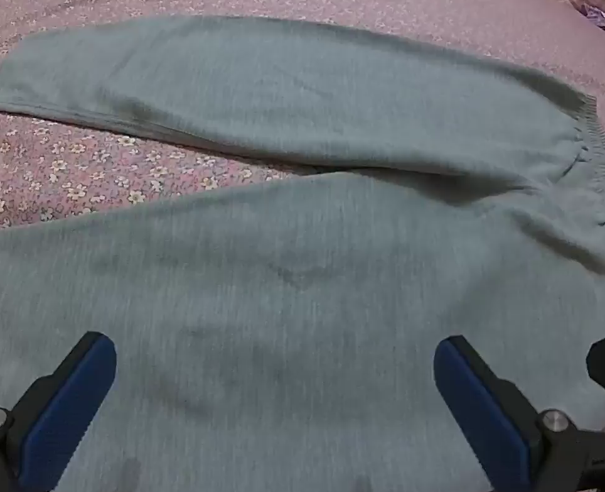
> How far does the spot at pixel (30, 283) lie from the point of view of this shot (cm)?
17.4
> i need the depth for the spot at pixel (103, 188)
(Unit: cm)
21.8
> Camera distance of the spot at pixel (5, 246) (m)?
0.180
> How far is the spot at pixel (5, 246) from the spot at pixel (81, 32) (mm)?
276
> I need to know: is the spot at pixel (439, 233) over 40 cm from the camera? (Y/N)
N
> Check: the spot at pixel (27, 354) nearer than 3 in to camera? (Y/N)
N
